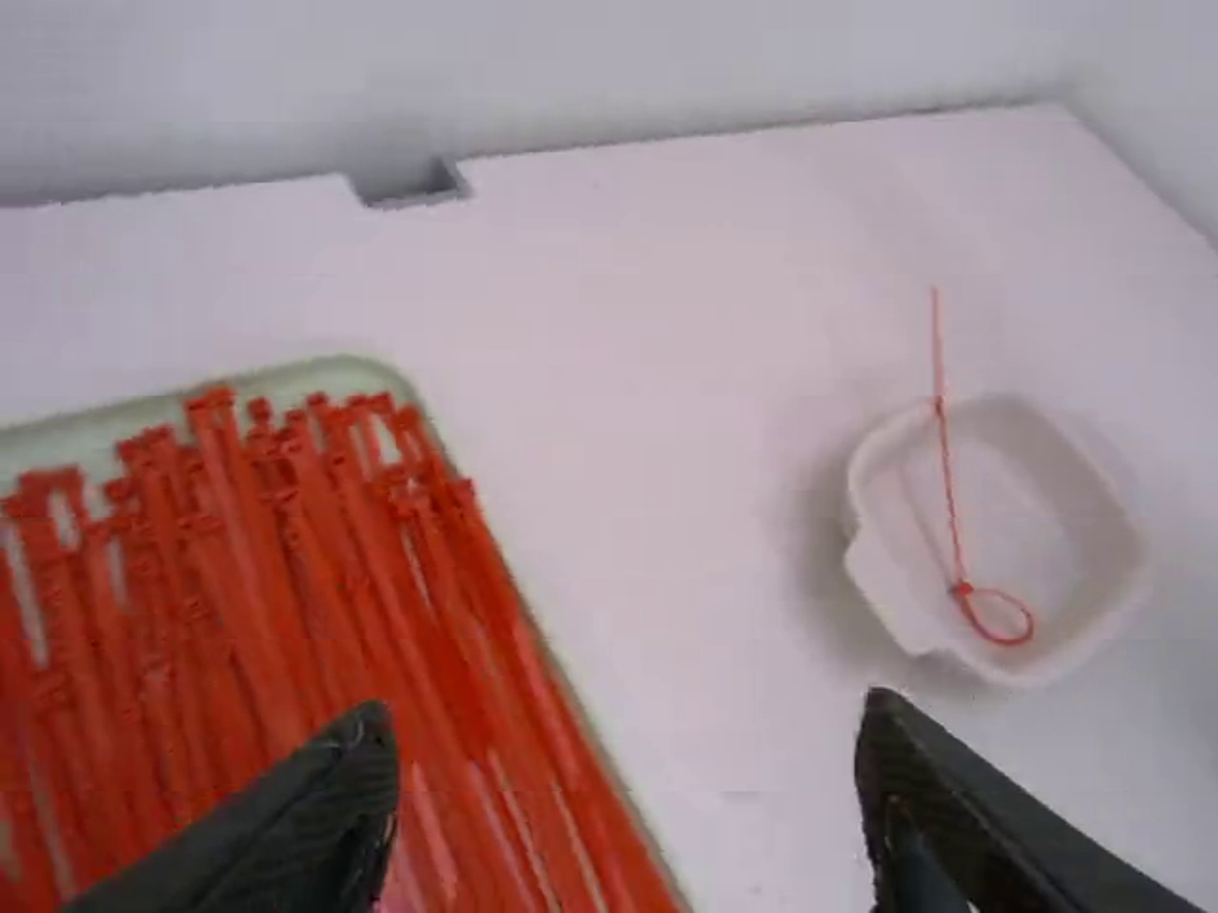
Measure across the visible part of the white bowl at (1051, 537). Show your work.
True span: about 15.0 cm
Edges: (897, 416), (1078, 665)
Apparent span = sqrt((1078 - 897)^2 + (665 - 416)^2) = 308 px
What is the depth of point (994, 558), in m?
0.421
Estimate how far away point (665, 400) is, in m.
0.405
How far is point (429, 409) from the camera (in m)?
0.345
